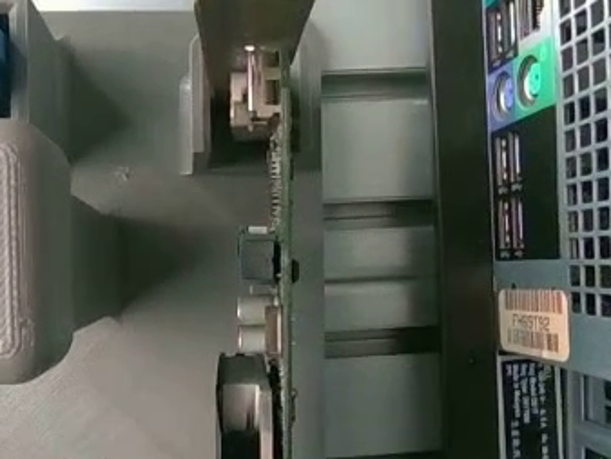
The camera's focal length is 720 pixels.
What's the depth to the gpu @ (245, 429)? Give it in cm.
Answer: 14.0
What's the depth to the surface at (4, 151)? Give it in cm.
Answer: 7.3
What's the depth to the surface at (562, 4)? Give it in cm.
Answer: 17.5
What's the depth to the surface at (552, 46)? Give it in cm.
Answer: 18.1
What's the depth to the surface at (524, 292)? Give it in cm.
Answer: 19.7
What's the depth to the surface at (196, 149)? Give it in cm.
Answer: 17.8
